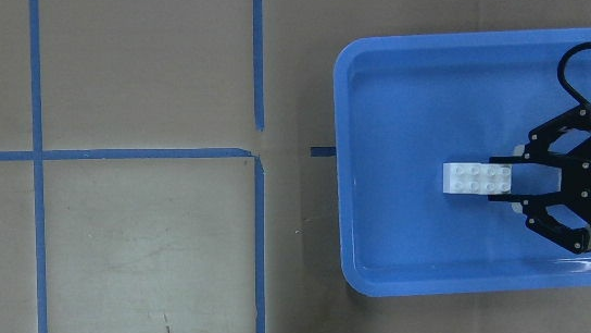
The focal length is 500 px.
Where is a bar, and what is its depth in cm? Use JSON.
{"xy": [477, 177], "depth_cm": 52.7}
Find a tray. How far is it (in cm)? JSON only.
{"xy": [347, 167], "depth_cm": 51.8}
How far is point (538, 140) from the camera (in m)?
0.490
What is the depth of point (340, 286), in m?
0.554
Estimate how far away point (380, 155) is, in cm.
54.7
